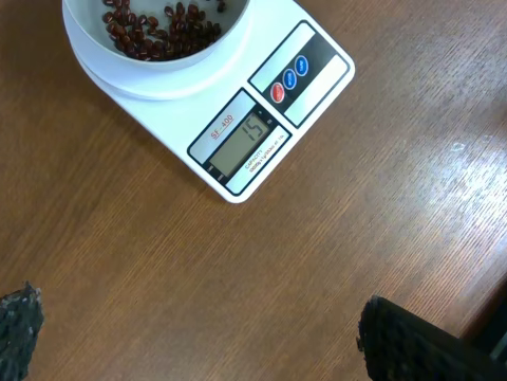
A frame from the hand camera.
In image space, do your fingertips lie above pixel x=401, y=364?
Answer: yes
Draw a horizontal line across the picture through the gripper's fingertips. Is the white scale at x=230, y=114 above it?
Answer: yes
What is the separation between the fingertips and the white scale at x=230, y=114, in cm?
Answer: 20
